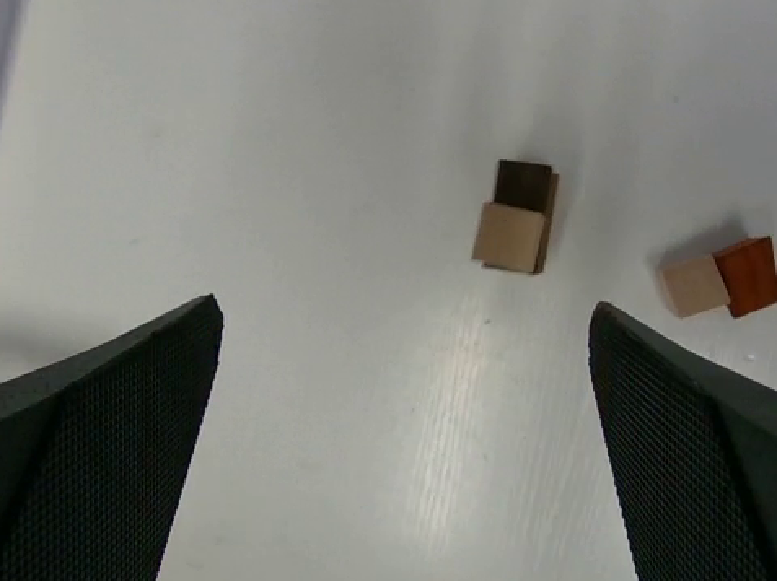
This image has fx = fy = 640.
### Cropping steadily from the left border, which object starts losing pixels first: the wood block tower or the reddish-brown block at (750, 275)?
the wood block tower

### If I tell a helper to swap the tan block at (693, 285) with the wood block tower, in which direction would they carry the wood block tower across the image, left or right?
right

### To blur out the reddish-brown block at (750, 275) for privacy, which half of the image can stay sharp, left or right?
left

